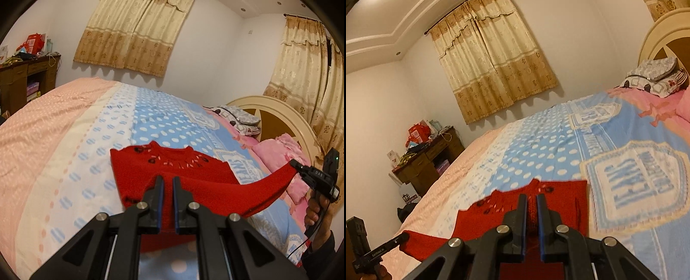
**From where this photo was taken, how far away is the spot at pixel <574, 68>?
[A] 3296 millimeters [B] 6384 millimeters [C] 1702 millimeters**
[C] 1702 millimeters

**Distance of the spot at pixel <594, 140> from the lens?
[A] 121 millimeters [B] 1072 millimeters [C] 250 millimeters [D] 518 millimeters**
[D] 518 millimeters

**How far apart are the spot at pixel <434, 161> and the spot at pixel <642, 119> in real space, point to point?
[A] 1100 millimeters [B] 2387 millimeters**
[B] 2387 millimeters

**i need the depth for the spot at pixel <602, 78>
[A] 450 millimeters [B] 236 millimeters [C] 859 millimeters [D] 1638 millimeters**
[D] 1638 millimeters

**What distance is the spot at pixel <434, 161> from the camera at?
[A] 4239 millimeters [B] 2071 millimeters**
[B] 2071 millimeters

